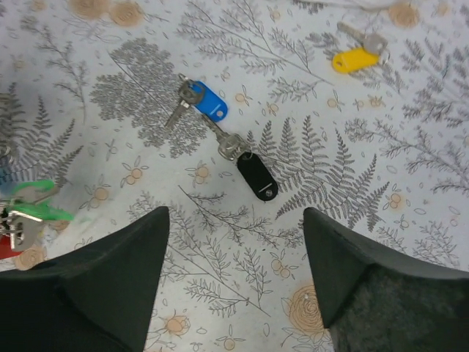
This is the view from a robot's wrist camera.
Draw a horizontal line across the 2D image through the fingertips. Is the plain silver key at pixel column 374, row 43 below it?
No.
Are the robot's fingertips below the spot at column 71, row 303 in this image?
No.
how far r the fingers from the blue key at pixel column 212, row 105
I estimate 14.8 cm.
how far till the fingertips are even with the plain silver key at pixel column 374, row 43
20.0 cm forward.
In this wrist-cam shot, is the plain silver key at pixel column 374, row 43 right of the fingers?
yes
